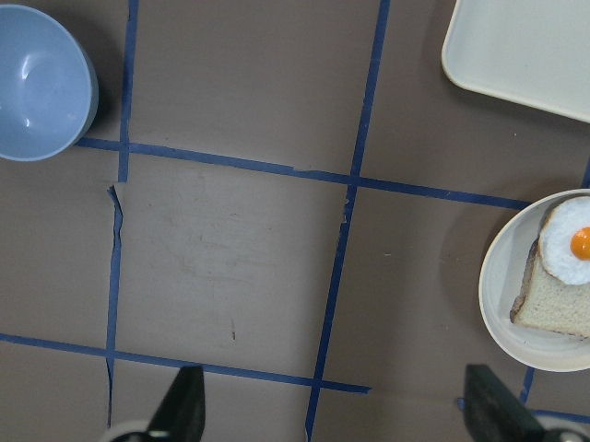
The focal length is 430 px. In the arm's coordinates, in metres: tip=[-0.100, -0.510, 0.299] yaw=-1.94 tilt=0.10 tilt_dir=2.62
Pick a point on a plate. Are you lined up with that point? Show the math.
Plate: at (546, 350)
Going straight down, the gripper lands at: (313, 220)
Error right in the picture ≈ 0.259 m
Error up in the picture ≈ -0.148 m
Picture right, in the arm's axes = (cos(yaw), sin(yaw)) = (cos(-1.94), sin(-1.94)) = (-0.361, -0.933)
Picture up, in the arm's axes = (-sin(yaw), cos(yaw)) = (0.933, -0.361)
Move = error right × picture right + error up × picture up = 0.259 × (-0.361, -0.933) + (-0.148) × (0.933, -0.361) = (-0.232, -0.188) m
Goal = tip + move = (-0.100, -0.510) + (-0.232, -0.188) = (-0.332, -0.698) m
Distance to move = √((-0.232)² + (-0.188)²) = 0.299 m
Lined up (within 0.02 m)? 0.299 ≥ 0.02, so no
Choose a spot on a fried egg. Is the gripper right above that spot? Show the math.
Fried egg: at (564, 237)
Going straight down, the gripper lands at: (313, 220)
Error right in the picture ≈ 0.252 m
Error up in the picture ≈ -0.013 m
Picture right, in the arm's axes = (cos(yaw), sin(yaw)) = (cos(-1.94), sin(-1.94)) = (-0.361, -0.933)
Picture up, in the arm's axes = (-sin(yaw), cos(yaw)) = (0.933, -0.361)
Move = error right × picture right + error up × picture up = 0.252 × (-0.361, -0.933) + (-0.013) × (0.933, -0.361) = (-0.103, -0.230) m
Goal = tip + move = (-0.100, -0.510) + (-0.103, -0.230) = (-0.203, -0.740) m
Distance to move = √((-0.103)² + (-0.230)²) = 0.252 m
Lined up (within 0.02 m)? 0.252 ≥ 0.02, so no
